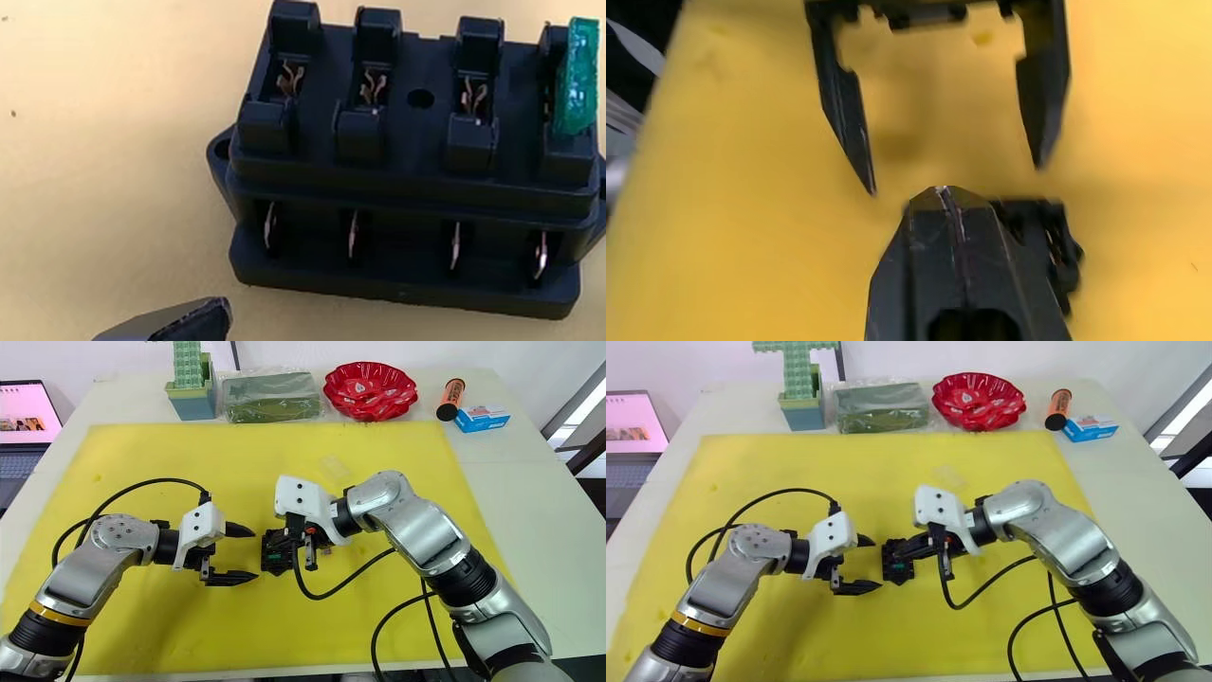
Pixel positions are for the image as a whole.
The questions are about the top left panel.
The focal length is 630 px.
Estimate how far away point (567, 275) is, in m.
0.112
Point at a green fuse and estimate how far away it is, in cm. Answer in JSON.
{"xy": [578, 77], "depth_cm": 9.5}
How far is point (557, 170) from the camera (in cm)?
9.8
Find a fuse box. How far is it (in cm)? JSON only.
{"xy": [416, 159], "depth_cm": 10.2}
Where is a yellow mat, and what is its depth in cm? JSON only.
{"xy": [68, 127], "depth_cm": 13.4}
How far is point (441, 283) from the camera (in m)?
0.112
